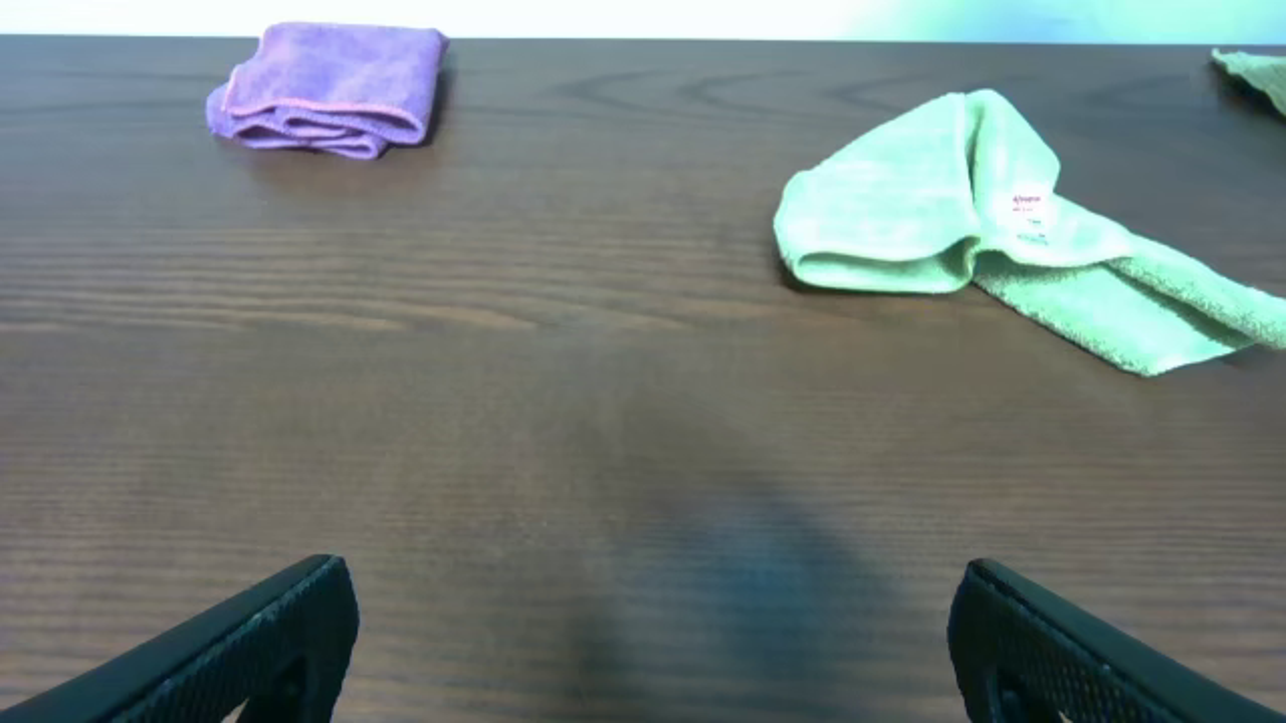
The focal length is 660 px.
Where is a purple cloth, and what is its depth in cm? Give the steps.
Pixel: (328, 91)
Edge pixels: (230, 82), (432, 96)
Apparent size = √((432 - 230)² + (96 - 82)²) = 202 px
Actual size ≈ 12.4 cm
Depth = focal length × actual size / apparent size = 660 × 12.4 / 202 = 40.5 cm
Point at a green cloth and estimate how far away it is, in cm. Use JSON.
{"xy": [931, 197], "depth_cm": 30.7}
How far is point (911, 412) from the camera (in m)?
0.280
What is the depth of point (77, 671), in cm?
20.4
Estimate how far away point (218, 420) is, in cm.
27.1
